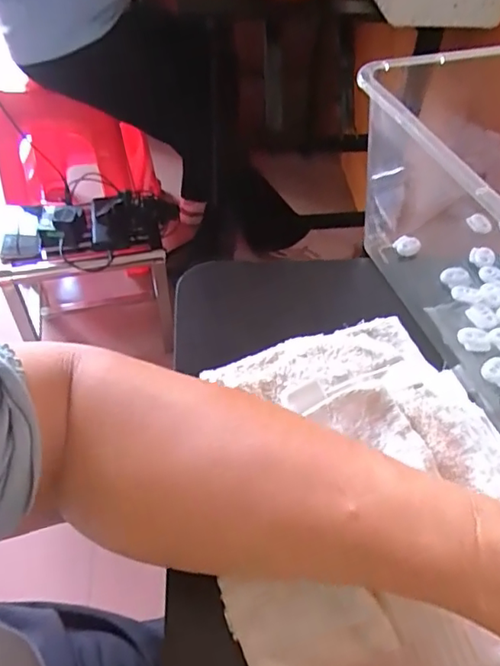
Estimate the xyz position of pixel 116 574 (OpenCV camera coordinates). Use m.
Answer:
(-0.158, 0.285, 0.683)

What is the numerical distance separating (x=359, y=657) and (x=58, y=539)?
49.8 cm

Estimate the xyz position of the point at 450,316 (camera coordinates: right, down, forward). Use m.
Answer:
(0.145, -0.012, 0.392)

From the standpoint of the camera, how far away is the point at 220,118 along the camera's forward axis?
1241 millimetres

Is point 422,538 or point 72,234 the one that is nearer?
point 422,538

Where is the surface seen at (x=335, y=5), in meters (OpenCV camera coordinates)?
(0.146, -0.558, 0.886)

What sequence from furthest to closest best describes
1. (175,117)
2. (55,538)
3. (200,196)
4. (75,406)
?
(200,196) > (175,117) > (55,538) > (75,406)

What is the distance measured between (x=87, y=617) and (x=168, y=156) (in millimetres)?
1427

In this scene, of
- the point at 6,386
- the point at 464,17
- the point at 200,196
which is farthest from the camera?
the point at 200,196

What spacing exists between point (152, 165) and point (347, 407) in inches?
58.47

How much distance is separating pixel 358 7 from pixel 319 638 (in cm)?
95.5

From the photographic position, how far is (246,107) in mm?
1142

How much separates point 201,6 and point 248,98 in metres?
0.276

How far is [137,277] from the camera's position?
1.466 metres

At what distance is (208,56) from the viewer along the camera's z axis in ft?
3.335

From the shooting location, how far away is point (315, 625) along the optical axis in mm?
252

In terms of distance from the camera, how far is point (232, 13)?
900 mm

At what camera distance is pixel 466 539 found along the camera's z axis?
0.697ft

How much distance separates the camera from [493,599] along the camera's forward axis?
20.3 centimetres

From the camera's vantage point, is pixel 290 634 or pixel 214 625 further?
pixel 214 625

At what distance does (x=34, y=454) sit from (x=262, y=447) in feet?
0.336

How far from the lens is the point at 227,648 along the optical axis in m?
0.333

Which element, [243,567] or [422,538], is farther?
[243,567]
